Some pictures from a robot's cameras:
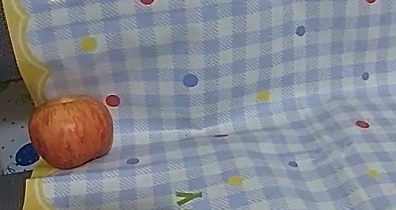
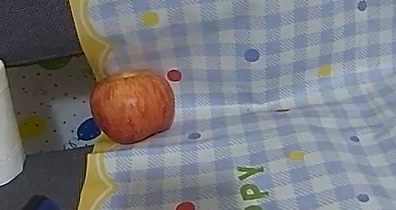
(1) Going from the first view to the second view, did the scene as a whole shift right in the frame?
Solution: yes
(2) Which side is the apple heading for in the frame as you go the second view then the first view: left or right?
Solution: left
